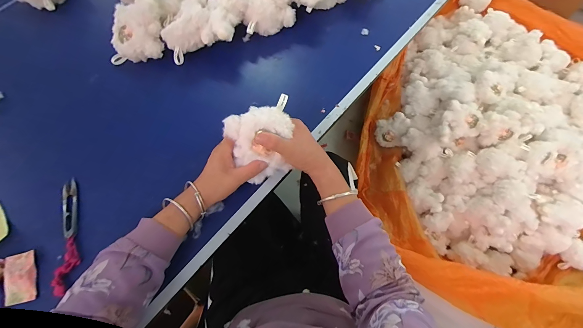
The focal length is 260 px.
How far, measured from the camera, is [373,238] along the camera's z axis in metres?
0.399

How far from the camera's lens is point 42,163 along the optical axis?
0.521 metres

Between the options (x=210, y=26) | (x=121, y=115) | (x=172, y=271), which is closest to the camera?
(x=172, y=271)

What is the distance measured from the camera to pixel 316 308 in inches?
18.11

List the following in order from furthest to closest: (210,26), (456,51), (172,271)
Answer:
(456,51) > (210,26) > (172,271)

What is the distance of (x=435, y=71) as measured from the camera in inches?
38.07

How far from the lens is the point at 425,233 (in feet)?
2.843

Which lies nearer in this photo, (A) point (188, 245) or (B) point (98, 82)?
(A) point (188, 245)

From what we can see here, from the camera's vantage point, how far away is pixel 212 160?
416 mm

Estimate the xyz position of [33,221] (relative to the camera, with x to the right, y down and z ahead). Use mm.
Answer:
(-435, 97, 446)

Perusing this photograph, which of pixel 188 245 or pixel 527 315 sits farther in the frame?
pixel 527 315

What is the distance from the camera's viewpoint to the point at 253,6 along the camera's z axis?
0.531 m

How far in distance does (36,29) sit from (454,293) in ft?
4.022

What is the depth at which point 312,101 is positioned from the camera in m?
0.585

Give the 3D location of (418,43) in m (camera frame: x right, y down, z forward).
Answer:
(0.512, -0.486, 1.067)

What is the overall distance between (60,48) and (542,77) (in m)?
1.357

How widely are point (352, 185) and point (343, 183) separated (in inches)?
8.08

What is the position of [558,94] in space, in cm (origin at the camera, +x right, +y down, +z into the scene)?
(93.1, -24.3, 92.4)

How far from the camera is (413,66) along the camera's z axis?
0.996 meters

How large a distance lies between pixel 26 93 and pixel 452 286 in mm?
1132

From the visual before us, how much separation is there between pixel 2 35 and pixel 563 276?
1.651 meters

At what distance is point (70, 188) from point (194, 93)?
285mm

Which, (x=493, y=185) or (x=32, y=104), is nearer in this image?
(x=32, y=104)
